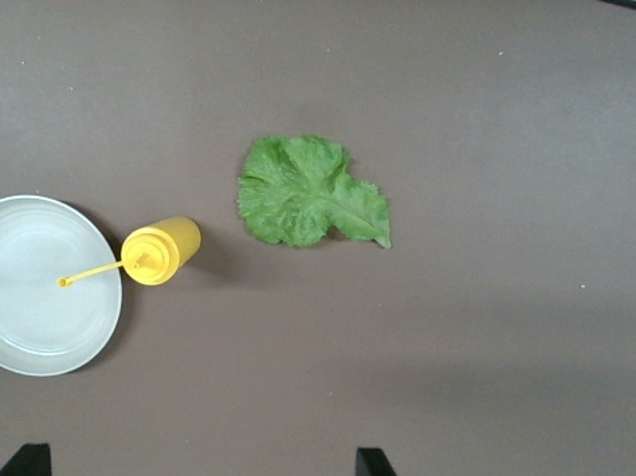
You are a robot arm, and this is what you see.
1. Ignoring the half of the frame that the white plate @ column 34, row 327 is missing from, which half remains to look at, right or left?
Left
2. Were the white plate @ column 34, row 327 exchanged with an item placed at the very middle of the picture, in which direction, right or left, would the white plate @ column 34, row 327 be carried?
Right
